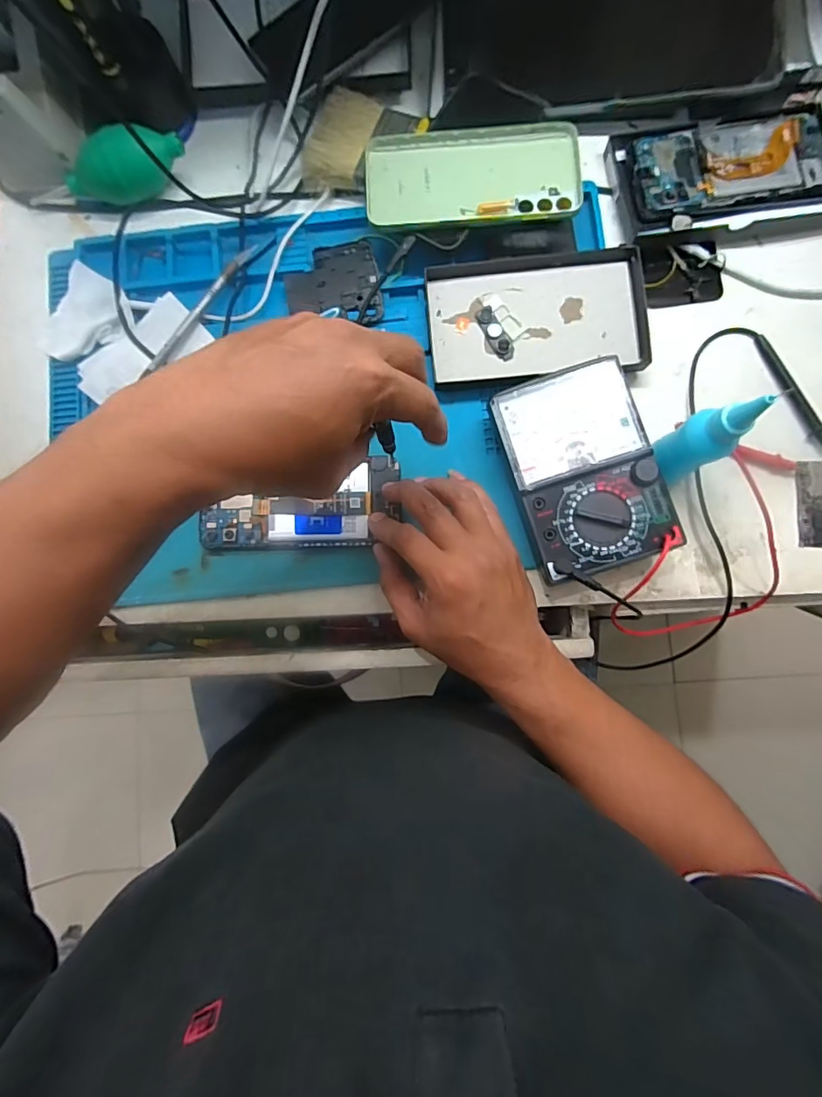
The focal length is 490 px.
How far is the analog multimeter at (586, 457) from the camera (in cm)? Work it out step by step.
Edges: (552, 374), (618, 566)
Actual size ≈ 15.4 cm
Size in the image = √((618 - 552)² + (566 - 374)²) = 203 px
Depth = focal length × actual size / size in the image = 490 × 15.4 / 203 = 37.2 cm
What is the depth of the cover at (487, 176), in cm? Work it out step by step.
Edges: (364, 186), (580, 169)
Actual size ≈ 17.4 cm
Size in the image = √((580 - 364)² + (186 - 169)²) = 217 px
Depth = focal length × actual size / size in the image = 490 × 17.4 / 217 = 39.3 cm
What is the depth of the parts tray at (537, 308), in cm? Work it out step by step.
Edges: (428, 332), (647, 308)
Actual size ≈ 18.1 cm
Size in the image = √((647 - 428)² + (332 - 308)²) = 220 px
Depth = focal length × actual size / size in the image = 490 × 18.1 / 220 = 40.3 cm
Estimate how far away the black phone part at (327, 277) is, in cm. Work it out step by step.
Edges: (283, 281), (378, 281)
Actual size ≈ 8.0 cm
Size in the image = 378 - 283 = 95 px
Depth = focal length × actual size / size in the image = 490 × 8.0 / 95 = 41.3 cm
